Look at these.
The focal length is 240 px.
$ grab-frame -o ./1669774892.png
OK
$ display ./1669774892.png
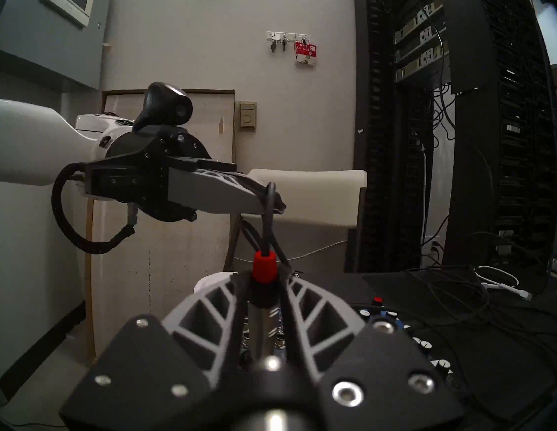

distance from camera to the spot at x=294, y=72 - 111 cm
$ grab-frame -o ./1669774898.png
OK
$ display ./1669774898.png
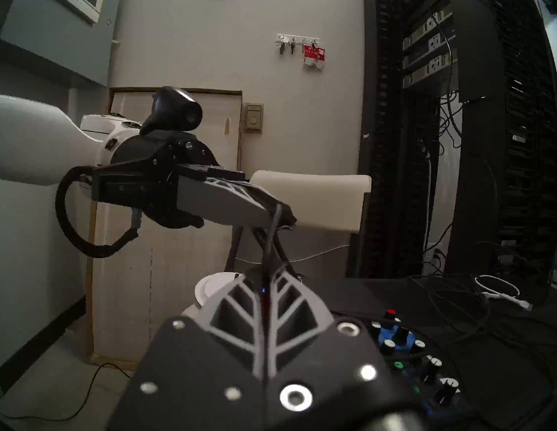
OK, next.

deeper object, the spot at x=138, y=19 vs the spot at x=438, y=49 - The spot at x=138, y=19
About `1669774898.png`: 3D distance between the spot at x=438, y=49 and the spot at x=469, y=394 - 101 cm
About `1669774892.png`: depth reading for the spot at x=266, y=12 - 103 cm
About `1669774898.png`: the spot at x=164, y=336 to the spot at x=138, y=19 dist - 148 cm
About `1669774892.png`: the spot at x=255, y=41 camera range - 105 cm
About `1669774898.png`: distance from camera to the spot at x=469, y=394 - 18 cm
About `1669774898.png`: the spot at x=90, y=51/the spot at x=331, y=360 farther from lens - The spot at x=90, y=51
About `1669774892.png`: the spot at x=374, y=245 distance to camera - 116 cm
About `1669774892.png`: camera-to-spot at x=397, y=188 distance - 110 cm
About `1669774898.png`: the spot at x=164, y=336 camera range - 7 cm
